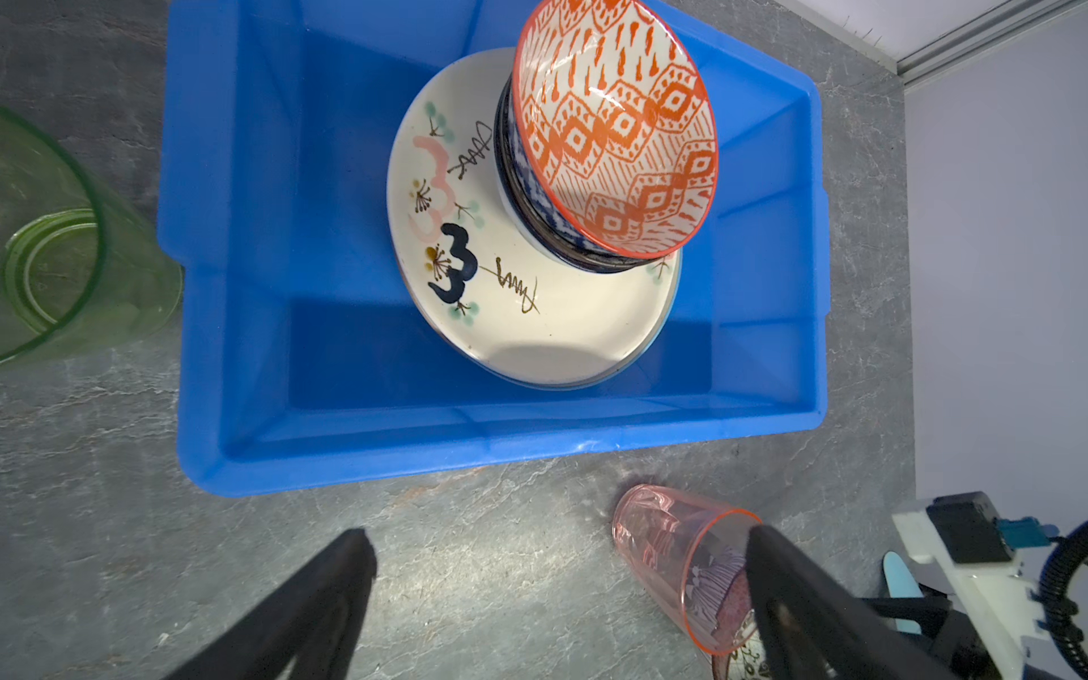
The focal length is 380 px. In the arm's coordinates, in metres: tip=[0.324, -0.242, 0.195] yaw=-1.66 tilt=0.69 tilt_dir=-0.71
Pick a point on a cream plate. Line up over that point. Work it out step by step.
Cream plate: pixel (553, 324)
Going straight down, the gripper lands at: (463, 472)
Offset right in the image ≈ 0.072 m
Offset up in the image ≈ 0.070 m
Image right, in the arm's axes = (cos(yaw), sin(yaw)) = (cos(-1.66), sin(-1.66)) = (-0.089, -0.996)
Image up, in the arm's axes = (-sin(yaw), cos(yaw)) = (0.996, -0.089)
Move = offset right × image right + offset up × image up = 0.072 × (-0.089, -0.996) + 0.070 × (0.996, -0.089) = (0.063, -0.078) m
Goal = tip + move = (0.324, -0.242) + (0.063, -0.078) = (0.387, -0.320) m
Distance to move = √(0.063² + (-0.078)²) = 0.100 m
Lined up to begin with (within 0.02 m)? 0.100 ≥ 0.02, so no
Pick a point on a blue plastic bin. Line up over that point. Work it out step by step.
Blue plastic bin: pixel (326, 390)
Going straight down, the gripper lands at: (463, 472)
Offset right in the image ≈ -0.060 m
Offset up in the image ≈ 0.031 m
Image right, in the arm's axes = (cos(yaw), sin(yaw)) = (cos(-1.66), sin(-1.66)) = (-0.089, -0.996)
Image up, in the arm's axes = (-sin(yaw), cos(yaw)) = (0.996, -0.089)
Move = offset right × image right + offset up × image up = -0.060 × (-0.089, -0.996) + 0.031 × (0.996, -0.089) = (0.036, 0.057) m
Goal = tip + move = (0.324, -0.242) + (0.036, 0.057) = (0.360, -0.185) m
Distance to move = √(0.036² + 0.057²) = 0.067 m
Lined up to begin with (within 0.02 m)? 0.067 ≥ 0.02, so no
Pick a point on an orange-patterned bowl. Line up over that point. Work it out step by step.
Orange-patterned bowl: pixel (613, 117)
Going straight down, the gripper lands at: (463, 472)
Offset right in the image ≈ 0.085 m
Offset up in the image ≈ 0.179 m
Image right, in the arm's axes = (cos(yaw), sin(yaw)) = (cos(-1.66), sin(-1.66)) = (-0.089, -0.996)
Image up, in the arm's axes = (-sin(yaw), cos(yaw)) = (0.996, -0.089)
Move = offset right × image right + offset up × image up = 0.085 × (-0.089, -0.996) + 0.179 × (0.996, -0.089) = (0.171, -0.101) m
Goal = tip + move = (0.324, -0.242) + (0.171, -0.101) = (0.495, -0.343) m
Distance to move = √(0.171² + (-0.101)²) = 0.199 m
Lined up to begin with (within 0.02 m)? 0.199 ≥ 0.02, so no
